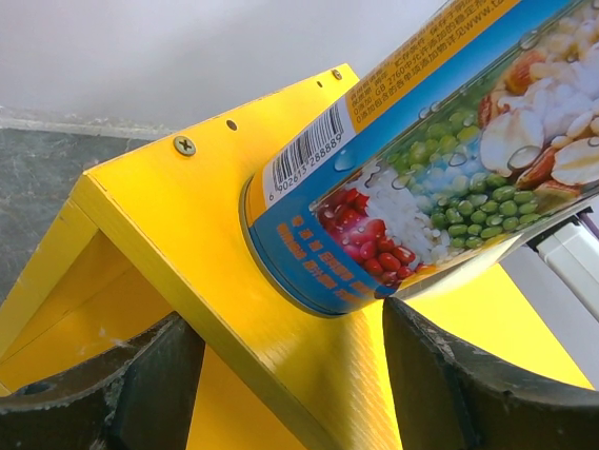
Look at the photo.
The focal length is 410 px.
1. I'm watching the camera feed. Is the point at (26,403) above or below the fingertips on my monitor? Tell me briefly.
The point at (26,403) appears below the fingertips in the image.
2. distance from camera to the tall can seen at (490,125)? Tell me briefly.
0.092 metres from the camera.
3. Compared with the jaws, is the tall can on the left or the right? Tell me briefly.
The tall can? right.
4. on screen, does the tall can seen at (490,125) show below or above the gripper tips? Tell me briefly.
In the image, the tall can seen at (490,125) is above the gripper tips.
